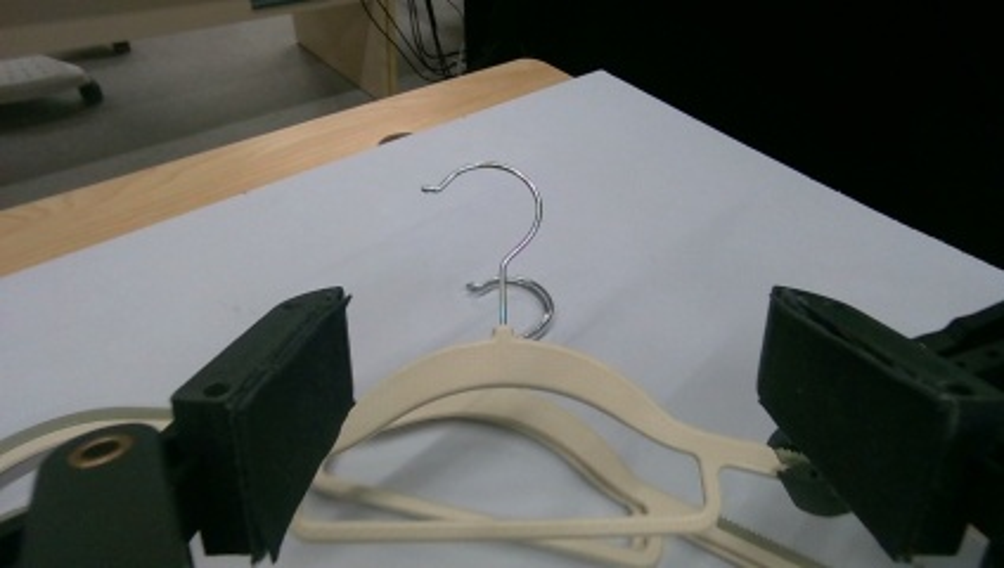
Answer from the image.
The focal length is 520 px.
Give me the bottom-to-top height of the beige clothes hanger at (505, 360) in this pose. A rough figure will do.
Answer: About 8 centimeters.
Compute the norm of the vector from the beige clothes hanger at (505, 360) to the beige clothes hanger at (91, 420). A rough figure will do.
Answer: About 19 centimeters.
